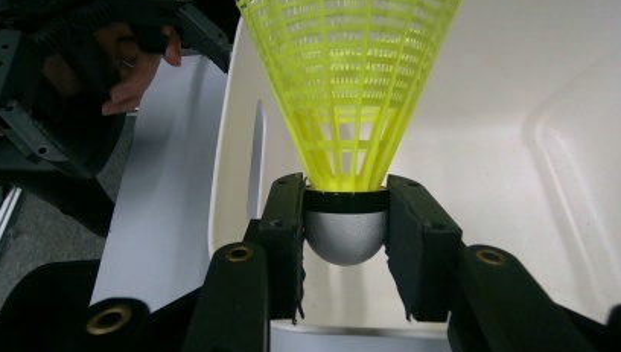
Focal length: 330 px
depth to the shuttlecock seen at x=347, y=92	8.2 cm
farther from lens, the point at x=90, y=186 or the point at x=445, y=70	the point at x=90, y=186
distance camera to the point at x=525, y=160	27.6 cm
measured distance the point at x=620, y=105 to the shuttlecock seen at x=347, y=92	25.2 cm
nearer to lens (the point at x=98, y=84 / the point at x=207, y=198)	the point at x=98, y=84
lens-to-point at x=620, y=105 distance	22.7 cm
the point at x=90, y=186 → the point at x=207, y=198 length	15.9 cm
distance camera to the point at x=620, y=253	23.1 cm
